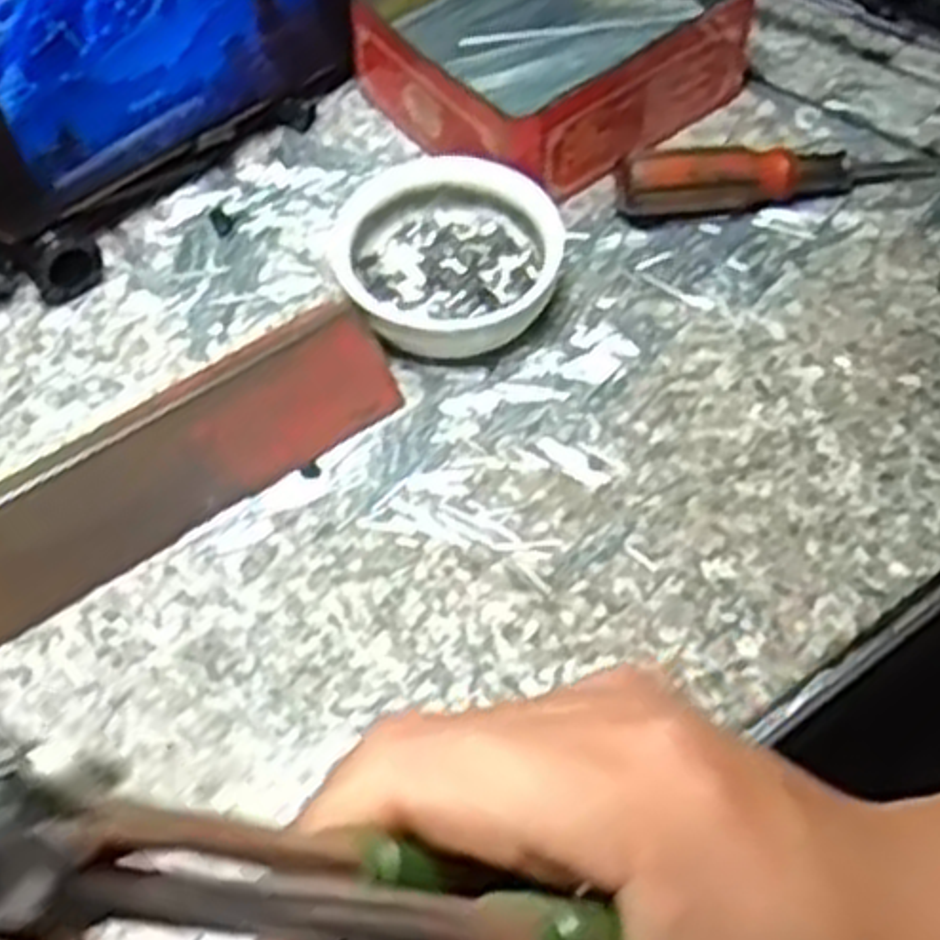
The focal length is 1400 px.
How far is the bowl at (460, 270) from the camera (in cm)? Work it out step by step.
Edge pixels: (325, 254), (565, 254)
Actual size ≈ 7.8 cm
Apparent size = 565 − 325 = 240 px
Depth = focal length × actual size ÷ apparent size = 1400 × 7.8 ÷ 240 = 45.5 cm
